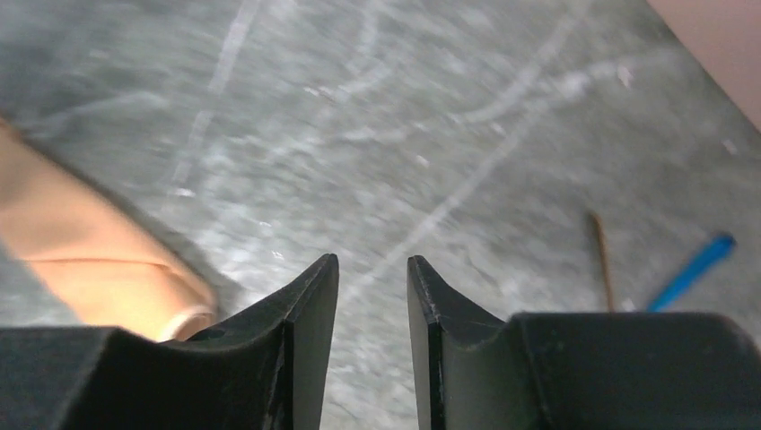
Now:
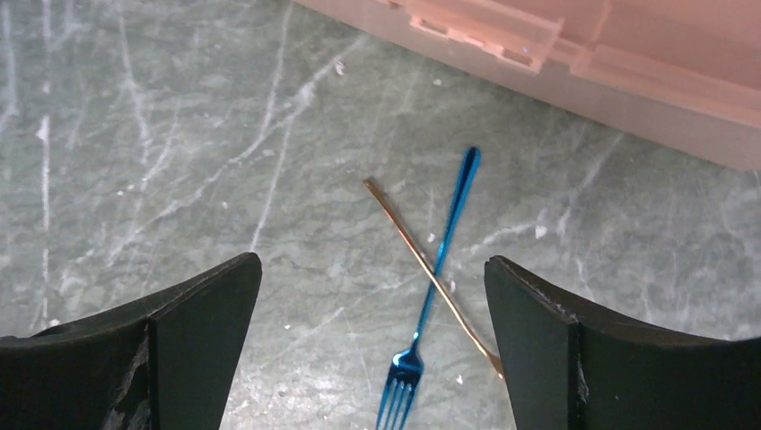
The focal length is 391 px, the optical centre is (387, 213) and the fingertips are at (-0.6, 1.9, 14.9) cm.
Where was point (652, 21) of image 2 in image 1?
out of view
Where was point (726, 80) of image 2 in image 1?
out of view
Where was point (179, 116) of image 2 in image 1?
[417, 38]
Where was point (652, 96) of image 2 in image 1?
out of view
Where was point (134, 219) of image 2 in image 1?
[314, 126]
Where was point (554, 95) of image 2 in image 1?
out of view
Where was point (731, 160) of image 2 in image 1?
out of view
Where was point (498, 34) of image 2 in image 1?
out of view
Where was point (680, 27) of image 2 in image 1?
out of view
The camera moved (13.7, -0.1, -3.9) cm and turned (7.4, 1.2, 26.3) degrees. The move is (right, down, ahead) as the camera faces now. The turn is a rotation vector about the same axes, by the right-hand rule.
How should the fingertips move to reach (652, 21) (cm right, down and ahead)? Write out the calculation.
Match in image 1: out of view, so can't triangulate
Estimated depth ~ 15.8 cm
Right of the camera ~ 10.9 cm
Down from the camera ~ -7.9 cm
From the fingertips = (right, down, depth) - fingertips = (10.9, -7.9, 15.8) - (-0.6, 1.9, 14.9) = (11.5, -9.8, 0.9) cm
Is that point where the fingertips would close? no
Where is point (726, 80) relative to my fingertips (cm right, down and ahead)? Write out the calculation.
Match in image 1: out of view, so can't triangulate
Estimated depth ~ 16.4 cm
Right of the camera ~ 14.4 cm
Down from the camera ~ -5.7 cm
From the fingertips = (right, down, depth) - fingertips = (14.4, -5.7, 16.4) - (-0.6, 1.9, 14.9) = (15.0, -7.6, 1.5) cm
Is that point where the fingertips would close? no
